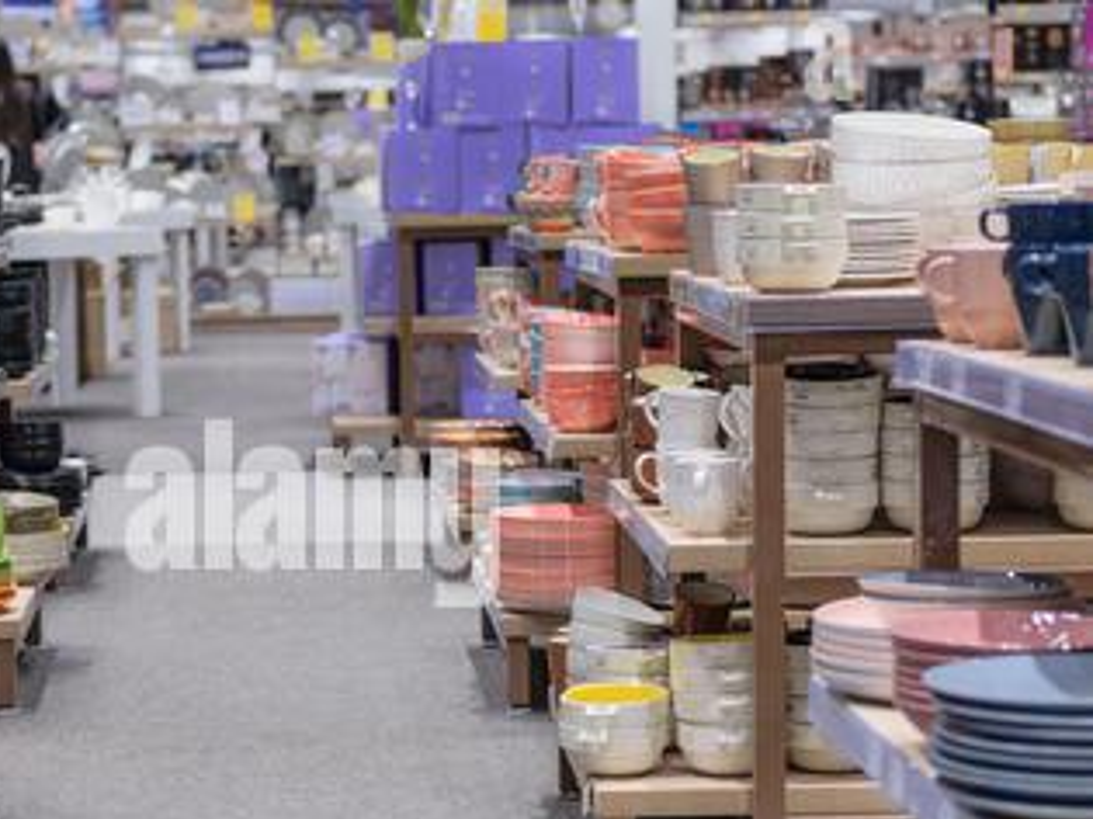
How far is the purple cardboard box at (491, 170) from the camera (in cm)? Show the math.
Endpoints: (491, 127), (491, 214)
Actual size ≈ 33.1 cm
Size in pixels = 214 − 127 = 87 px
Focal length ≈ 2830 px
Depth = focal length × actual size / size in pixels = 2830 × 33.1 / 87 = 1076.7 cm
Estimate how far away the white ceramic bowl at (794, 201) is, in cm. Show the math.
Endpoints: (734, 199), (842, 199)
Actual size ≈ 17.0 cm
Size in pixels = 842 − 734 = 108 px
Depth = focal length × actual size / size in pixels = 2830 × 17.0 / 108 = 445.5 cm
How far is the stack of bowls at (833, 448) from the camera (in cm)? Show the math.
Endpoints: (833, 362), (833, 536)
Actual size ≈ 28.8 cm
Size in pixels = 536 − 362 = 174 px
Depth = focal length × actual size / size in pixels = 2830 × 28.8 / 174 = 468.4 cm
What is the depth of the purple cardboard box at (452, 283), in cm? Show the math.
Endpoints: (448, 242), (448, 316)
Actual size ≈ 29.2 cm
Size in pixels = 316 − 242 = 74 px
Depth = focal length × actual size / size in pixels = 2830 × 29.2 / 74 = 1116.7 cm
